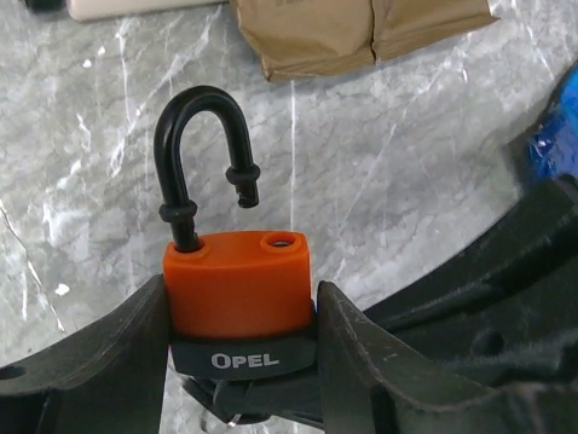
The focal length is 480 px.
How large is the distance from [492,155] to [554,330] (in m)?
0.300

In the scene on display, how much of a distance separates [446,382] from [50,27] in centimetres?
25.8

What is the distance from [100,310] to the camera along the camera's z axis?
253 millimetres

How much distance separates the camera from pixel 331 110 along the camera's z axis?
324 mm

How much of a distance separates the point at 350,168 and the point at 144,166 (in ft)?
0.458

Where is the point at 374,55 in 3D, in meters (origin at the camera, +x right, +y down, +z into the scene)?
(0.052, -0.099, 0.294)

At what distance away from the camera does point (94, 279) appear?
251mm

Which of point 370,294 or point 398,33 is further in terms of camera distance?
point 370,294

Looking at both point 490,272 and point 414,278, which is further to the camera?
point 414,278

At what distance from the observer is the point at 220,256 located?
0.435ft

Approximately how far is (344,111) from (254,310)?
22.3 centimetres

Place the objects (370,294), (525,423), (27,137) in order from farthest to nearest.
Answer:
(370,294), (27,137), (525,423)

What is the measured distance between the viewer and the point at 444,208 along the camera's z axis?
37.0 cm

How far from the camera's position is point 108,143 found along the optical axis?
0.840 ft

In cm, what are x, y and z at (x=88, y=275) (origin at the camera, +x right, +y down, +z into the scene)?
(-10.8, 3.1, 25.0)

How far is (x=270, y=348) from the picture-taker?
0.136m

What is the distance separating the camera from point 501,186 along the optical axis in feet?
1.315

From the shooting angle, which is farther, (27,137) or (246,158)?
(27,137)

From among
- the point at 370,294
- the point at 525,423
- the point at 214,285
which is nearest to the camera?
the point at 525,423

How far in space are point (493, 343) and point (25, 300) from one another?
8.60 inches

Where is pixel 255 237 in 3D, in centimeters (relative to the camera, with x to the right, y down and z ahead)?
(-1.0, 0.6, 14.1)

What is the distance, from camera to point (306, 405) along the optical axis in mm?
157

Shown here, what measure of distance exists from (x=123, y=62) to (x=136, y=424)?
0.712 feet
